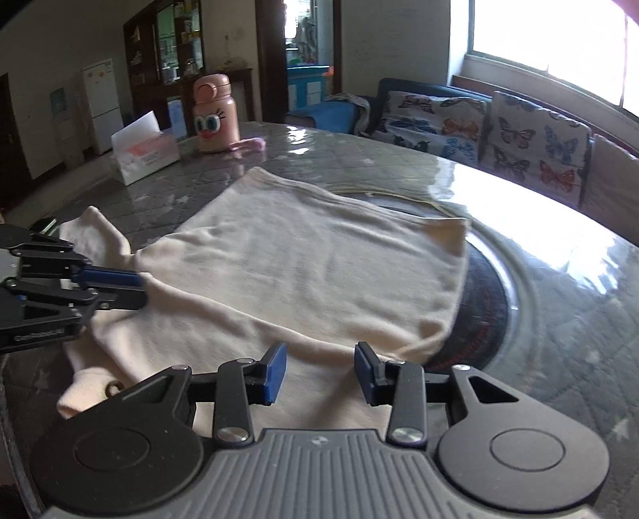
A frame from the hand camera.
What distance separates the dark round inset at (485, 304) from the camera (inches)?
8.8
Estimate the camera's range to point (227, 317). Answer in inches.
7.9
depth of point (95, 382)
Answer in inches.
5.8
